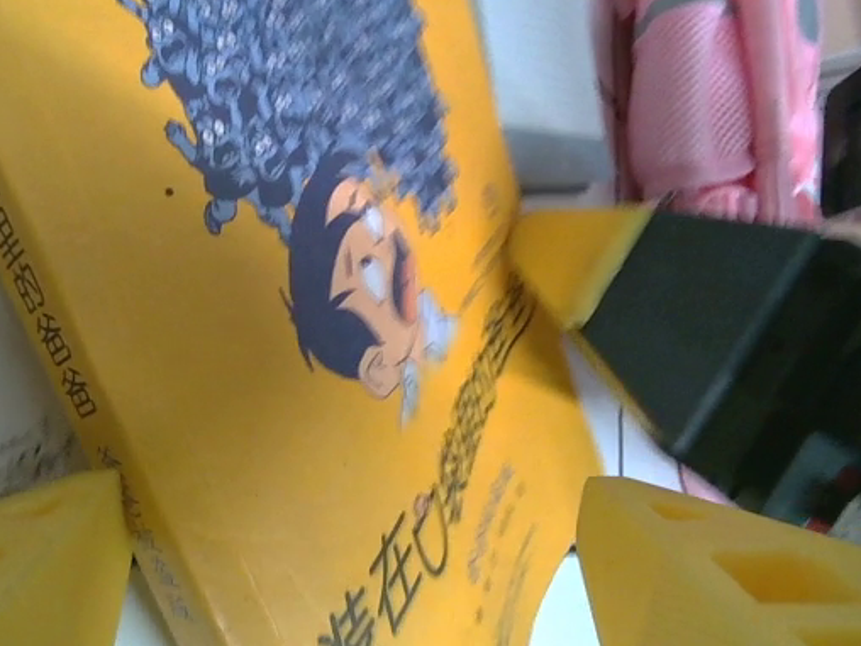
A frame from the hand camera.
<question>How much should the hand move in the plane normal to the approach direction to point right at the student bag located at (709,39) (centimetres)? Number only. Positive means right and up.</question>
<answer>[15.2, 3.1]</answer>
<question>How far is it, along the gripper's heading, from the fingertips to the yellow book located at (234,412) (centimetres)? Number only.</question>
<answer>1.1</answer>
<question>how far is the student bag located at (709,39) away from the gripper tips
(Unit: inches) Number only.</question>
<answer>10.9</answer>
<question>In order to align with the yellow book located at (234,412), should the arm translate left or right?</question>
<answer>left</answer>
